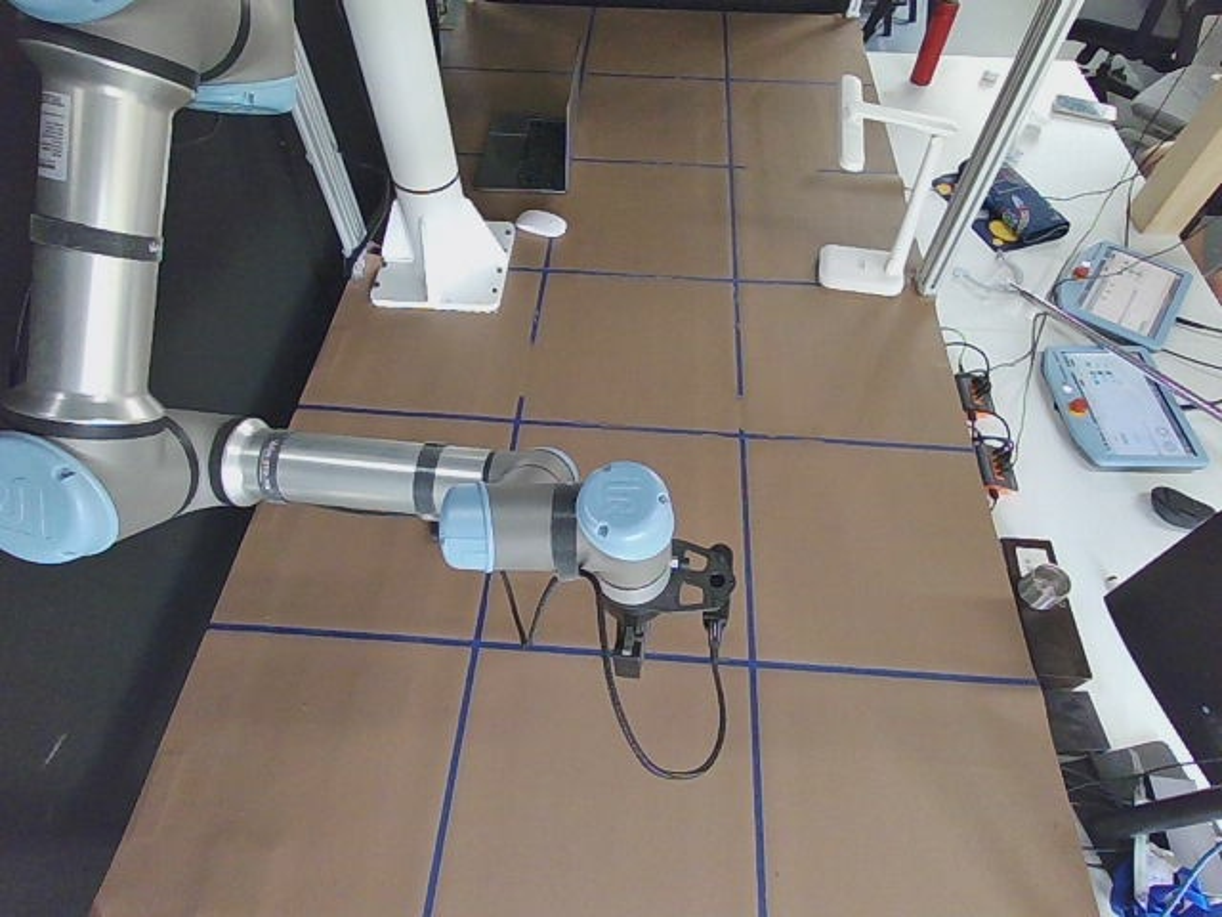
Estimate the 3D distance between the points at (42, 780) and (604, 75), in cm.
192.1
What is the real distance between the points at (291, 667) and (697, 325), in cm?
92.7
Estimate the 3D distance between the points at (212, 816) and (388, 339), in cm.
83.2
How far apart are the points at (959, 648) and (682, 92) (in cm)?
154.8
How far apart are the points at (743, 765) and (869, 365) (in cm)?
76.9
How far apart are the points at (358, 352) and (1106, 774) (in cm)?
140.1
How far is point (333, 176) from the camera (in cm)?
130.1
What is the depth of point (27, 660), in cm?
81.6
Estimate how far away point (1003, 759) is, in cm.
93.3
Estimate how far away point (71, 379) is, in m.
0.574
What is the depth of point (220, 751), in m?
0.940
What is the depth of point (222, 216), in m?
1.133
